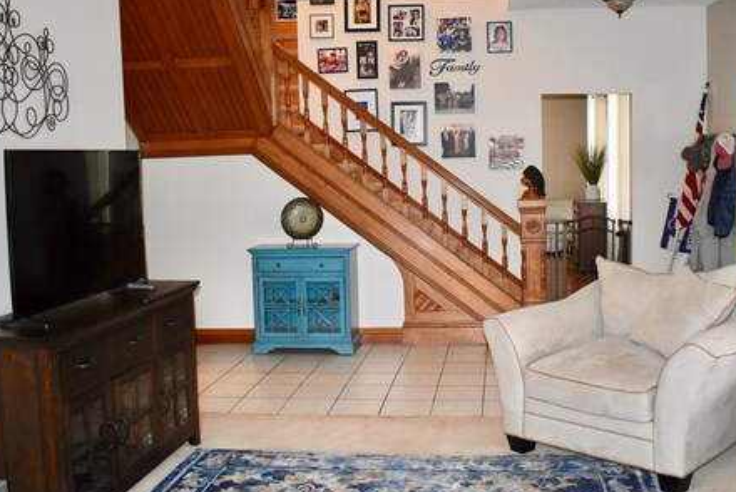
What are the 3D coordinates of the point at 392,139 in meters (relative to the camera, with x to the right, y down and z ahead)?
(0.21, -0.91, 7.32)

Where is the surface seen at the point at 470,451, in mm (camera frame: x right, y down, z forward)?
(547, 1089, 4538)

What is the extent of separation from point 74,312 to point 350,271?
3.17m

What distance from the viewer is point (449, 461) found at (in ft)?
14.4

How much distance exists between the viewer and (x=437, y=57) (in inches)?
314

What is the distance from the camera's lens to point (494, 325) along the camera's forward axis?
4.43 m

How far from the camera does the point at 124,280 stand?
4.53 meters

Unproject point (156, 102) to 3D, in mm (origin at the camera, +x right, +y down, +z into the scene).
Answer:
(-1634, -1110, 6801)

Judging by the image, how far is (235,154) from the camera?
283 inches

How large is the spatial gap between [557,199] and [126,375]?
33.5 feet

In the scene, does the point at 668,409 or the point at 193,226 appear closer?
the point at 668,409

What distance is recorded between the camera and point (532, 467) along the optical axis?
4.26 meters

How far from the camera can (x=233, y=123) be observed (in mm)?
6935

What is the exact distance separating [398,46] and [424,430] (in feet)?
14.1

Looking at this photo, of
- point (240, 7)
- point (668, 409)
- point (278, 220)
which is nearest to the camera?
point (668, 409)

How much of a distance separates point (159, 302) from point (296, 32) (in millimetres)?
4718

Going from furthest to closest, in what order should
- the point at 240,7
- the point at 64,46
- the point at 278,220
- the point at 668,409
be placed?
1. the point at 278,220
2. the point at 240,7
3. the point at 64,46
4. the point at 668,409

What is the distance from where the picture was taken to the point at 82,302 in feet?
14.0

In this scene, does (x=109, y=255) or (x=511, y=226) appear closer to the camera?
(x=109, y=255)

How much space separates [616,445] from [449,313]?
10.5 feet

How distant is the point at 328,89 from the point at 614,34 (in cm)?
272

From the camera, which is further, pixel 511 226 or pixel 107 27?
pixel 511 226

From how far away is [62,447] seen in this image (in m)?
3.54
